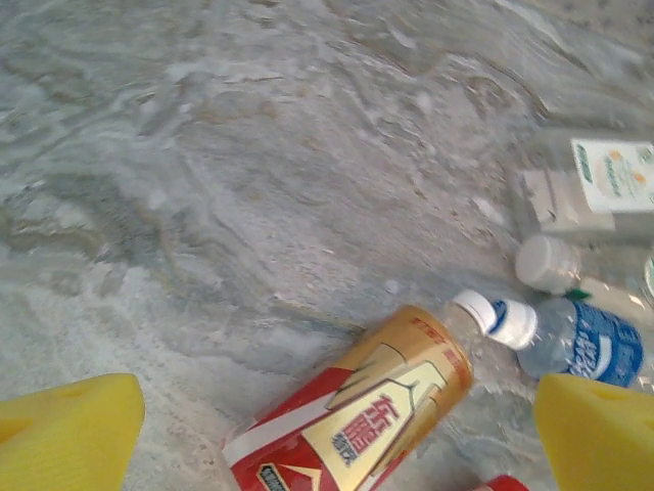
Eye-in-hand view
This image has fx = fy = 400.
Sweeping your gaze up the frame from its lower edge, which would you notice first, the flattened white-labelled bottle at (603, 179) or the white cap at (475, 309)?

The white cap.

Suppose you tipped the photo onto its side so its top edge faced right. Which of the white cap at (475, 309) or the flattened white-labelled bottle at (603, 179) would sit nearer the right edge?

The flattened white-labelled bottle.

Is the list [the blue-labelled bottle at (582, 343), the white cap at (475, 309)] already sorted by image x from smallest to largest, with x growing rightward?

No.

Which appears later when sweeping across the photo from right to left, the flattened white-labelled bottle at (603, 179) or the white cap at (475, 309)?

The white cap.

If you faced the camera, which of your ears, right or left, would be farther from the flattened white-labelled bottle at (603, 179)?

Right.

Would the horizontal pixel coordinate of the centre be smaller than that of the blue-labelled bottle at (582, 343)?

Yes.

